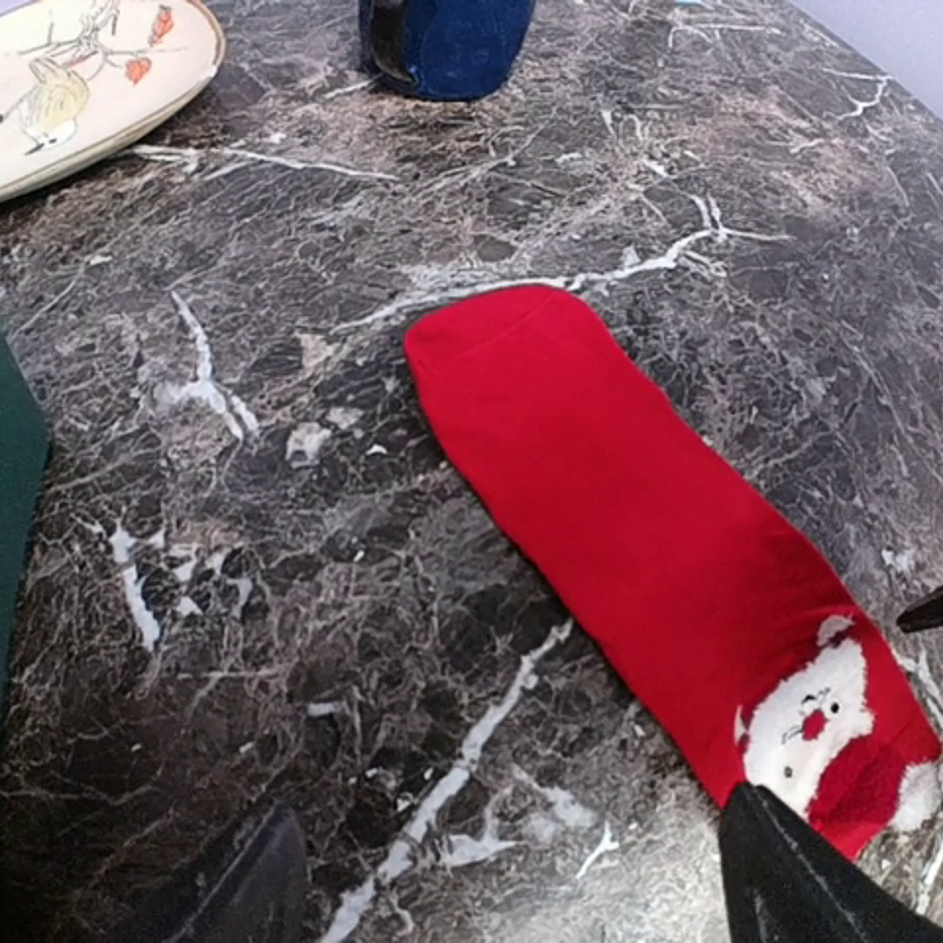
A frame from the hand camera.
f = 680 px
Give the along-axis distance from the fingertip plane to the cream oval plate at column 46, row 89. 24.6 centimeters forward.
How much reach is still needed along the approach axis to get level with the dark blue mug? 26.6 centimeters ahead.
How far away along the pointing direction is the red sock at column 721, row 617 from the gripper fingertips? Looks like 10.0 centimeters.
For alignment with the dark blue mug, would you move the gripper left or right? I'm going with left.
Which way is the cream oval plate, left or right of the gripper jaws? From what I can see, left.
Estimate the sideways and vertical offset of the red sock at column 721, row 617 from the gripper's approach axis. To line the gripper up with the red sock at column 721, row 617 in its own frame, it should move 6.6 centimeters right and 3.5 centimeters down.
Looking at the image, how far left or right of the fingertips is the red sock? Should be 6.6 centimeters right.
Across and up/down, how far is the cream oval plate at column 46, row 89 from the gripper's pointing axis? It's 23.2 centimeters left and 16.2 centimeters up in the gripper's frame.
